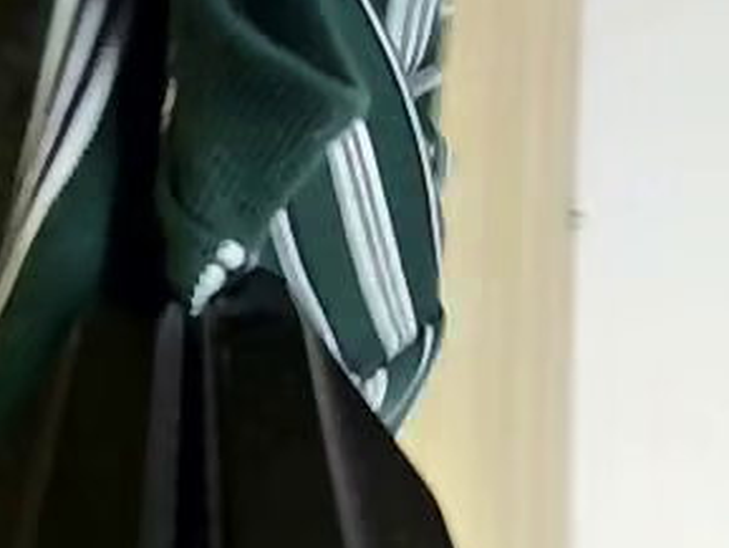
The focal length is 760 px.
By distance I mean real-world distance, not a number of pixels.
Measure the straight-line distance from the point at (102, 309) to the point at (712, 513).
0.651 m.
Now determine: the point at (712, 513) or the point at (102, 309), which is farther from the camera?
The point at (712, 513).
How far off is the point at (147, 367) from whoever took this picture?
0.068 m.
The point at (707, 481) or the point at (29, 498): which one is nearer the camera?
The point at (29, 498).
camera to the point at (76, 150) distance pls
0.090 m.
